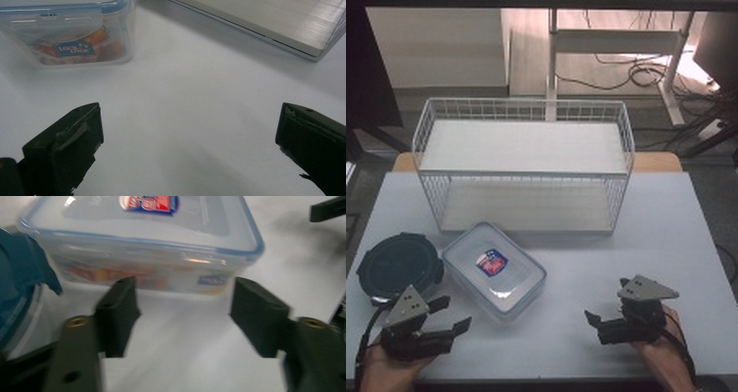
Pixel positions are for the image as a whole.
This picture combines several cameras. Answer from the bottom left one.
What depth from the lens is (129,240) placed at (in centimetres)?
12.8

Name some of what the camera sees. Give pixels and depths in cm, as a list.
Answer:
- container [139, 241]: 12.9 cm

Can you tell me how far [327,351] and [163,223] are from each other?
131 mm

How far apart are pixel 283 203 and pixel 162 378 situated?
40.3 cm

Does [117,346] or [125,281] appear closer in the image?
[117,346]

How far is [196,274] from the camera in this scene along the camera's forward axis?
6.17 inches

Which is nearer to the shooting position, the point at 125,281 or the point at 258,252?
the point at 125,281

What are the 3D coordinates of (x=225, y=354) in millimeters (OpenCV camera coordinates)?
(47, 54, 157)

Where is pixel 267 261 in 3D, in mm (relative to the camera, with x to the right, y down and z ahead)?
(130, -46, 244)

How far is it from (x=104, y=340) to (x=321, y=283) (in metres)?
0.275

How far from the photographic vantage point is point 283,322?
3.03 inches

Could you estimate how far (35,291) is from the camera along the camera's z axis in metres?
0.103

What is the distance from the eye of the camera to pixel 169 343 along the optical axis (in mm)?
156

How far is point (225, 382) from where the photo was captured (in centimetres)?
14.3

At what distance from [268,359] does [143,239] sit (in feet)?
0.495

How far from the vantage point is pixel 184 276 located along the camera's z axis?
0.161 meters

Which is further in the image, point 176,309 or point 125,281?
point 176,309

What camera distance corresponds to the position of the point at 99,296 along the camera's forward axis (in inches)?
6.87
